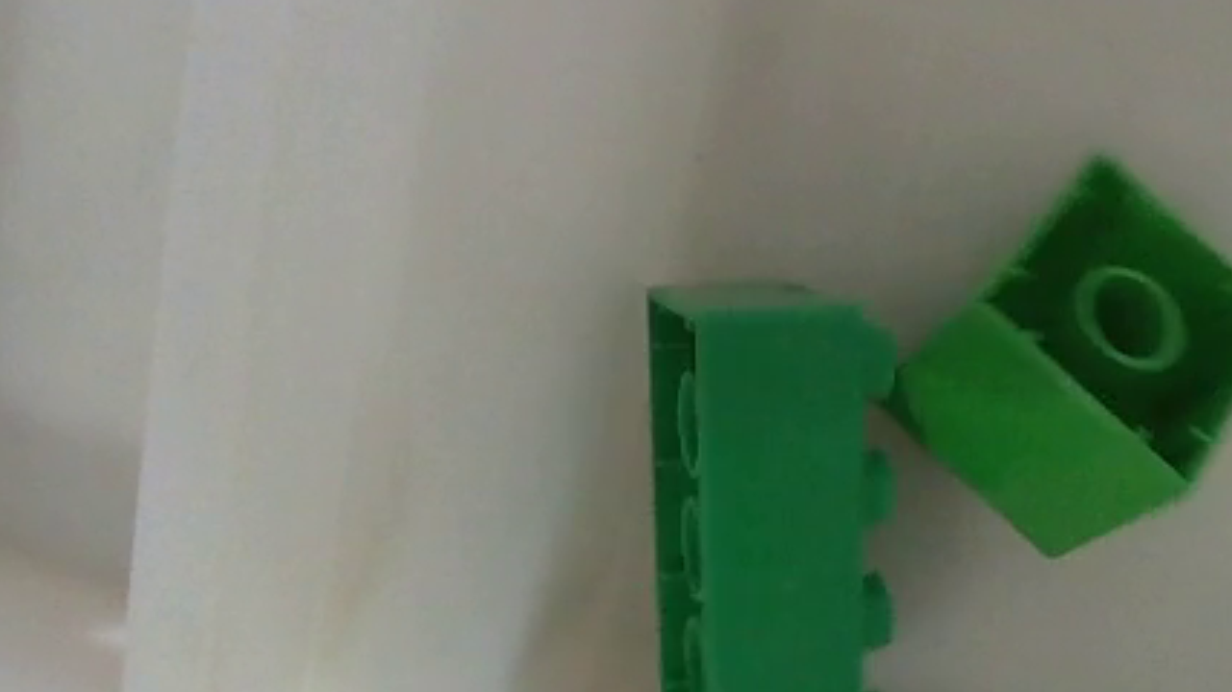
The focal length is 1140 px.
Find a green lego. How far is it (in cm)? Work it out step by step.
Position in the image: (1080, 393)
Opposite edges: (984, 494), (1208, 247)
Span in pixels = sqrt((1208 - 984)**2 + (494 - 247)**2) = 333 px
Real span ~ 3.8 cm
Depth = focal length * real span / span in pixels = 1140 * 3.8 / 333 = 13.0 cm
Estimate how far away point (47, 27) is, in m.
0.178
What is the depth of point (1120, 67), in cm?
14.4
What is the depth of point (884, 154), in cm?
15.2
